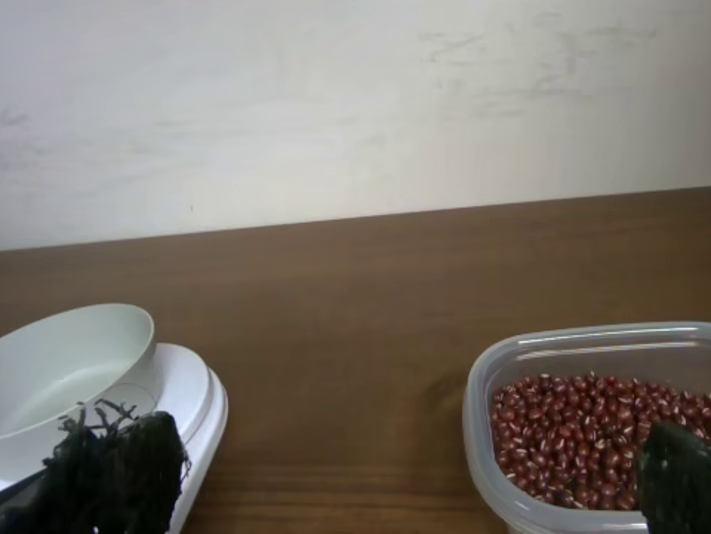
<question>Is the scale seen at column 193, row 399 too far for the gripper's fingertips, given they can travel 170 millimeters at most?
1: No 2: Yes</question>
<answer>2</answer>
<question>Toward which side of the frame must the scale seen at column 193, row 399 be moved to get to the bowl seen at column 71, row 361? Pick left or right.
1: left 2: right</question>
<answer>1</answer>
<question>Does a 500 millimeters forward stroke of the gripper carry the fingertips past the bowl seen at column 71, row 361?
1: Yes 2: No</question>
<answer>1</answer>
